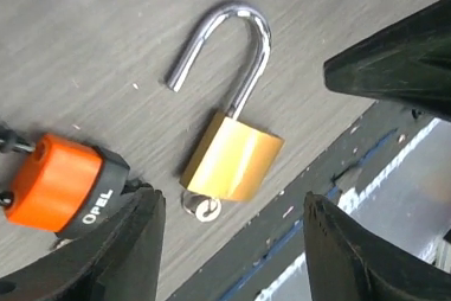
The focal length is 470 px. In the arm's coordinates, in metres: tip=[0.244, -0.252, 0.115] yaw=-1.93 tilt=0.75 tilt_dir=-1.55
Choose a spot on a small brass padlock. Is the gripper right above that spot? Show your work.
Small brass padlock: pixel (233, 158)
Going straight down, the gripper lands at: (87, 79)
Offset right in the image ≈ 0.075 m
Offset up in the image ≈ -0.075 m
Image right, in the arm's axes = (cos(yaw), sin(yaw)) = (cos(-1.93), sin(-1.93)) = (-0.352, -0.936)
Image up, in the arm's axes = (-sin(yaw), cos(yaw)) = (0.936, -0.352)
Move = offset right × image right + offset up × image up = 0.075 × (-0.352, -0.936) + (-0.075) × (0.936, -0.352) = (-0.097, -0.044) m
Goal = tip + move = (0.244, -0.252) + (-0.097, -0.044) = (0.147, -0.296) m
Length of the move = √((-0.097)² + (-0.044)²) = 0.107 m
Lined up (within 0.02 m)? 0.107 ≥ 0.02, so no
